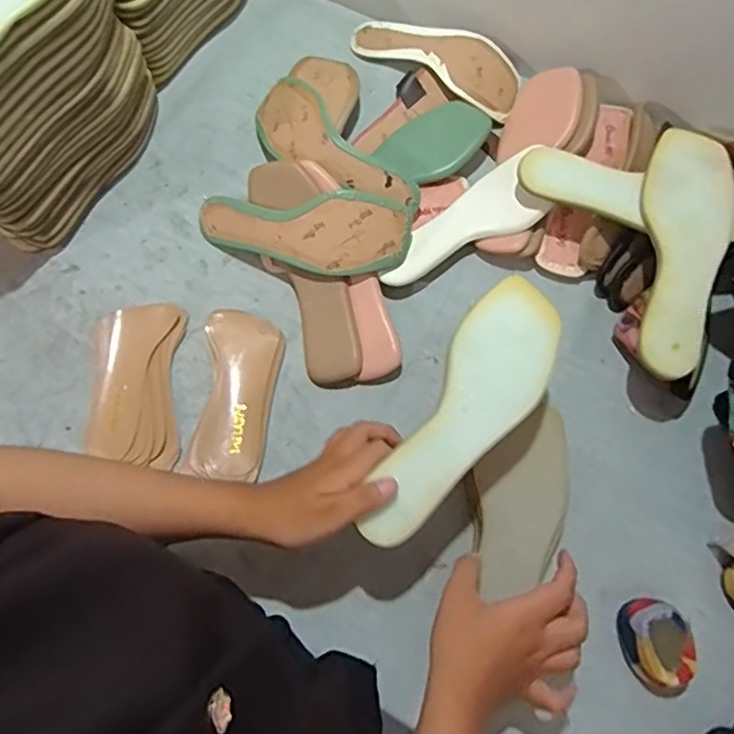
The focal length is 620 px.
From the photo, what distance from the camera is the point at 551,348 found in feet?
1.740

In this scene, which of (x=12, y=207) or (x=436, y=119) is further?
(x=436, y=119)

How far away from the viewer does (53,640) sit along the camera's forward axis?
0.802 ft

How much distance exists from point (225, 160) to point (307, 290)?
0.207m

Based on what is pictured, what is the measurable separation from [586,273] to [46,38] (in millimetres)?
574

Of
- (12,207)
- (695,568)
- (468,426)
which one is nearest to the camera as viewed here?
(468,426)

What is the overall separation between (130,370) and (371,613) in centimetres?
31.5

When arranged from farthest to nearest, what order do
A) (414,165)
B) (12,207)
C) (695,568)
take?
(414,165), (695,568), (12,207)

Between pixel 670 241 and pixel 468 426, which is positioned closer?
pixel 468 426

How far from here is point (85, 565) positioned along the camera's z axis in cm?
27.7

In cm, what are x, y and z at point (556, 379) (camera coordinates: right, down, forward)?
(18.8, 0.8, 64.6)

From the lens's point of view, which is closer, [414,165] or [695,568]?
[695,568]

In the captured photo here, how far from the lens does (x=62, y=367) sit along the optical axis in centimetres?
61.1

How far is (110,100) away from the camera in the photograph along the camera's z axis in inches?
23.43

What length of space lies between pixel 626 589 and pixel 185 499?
39.7 cm

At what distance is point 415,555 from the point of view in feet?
1.935

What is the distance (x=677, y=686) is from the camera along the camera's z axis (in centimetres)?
56.0

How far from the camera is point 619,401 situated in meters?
0.652

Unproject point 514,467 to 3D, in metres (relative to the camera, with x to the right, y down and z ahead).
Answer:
(0.131, 0.085, 0.590)

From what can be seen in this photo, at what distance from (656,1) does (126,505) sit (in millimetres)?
681

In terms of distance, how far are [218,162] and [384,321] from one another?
0.283 metres

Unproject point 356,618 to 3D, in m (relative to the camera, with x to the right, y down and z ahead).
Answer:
(-0.011, 0.209, 0.576)

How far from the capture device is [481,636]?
481mm
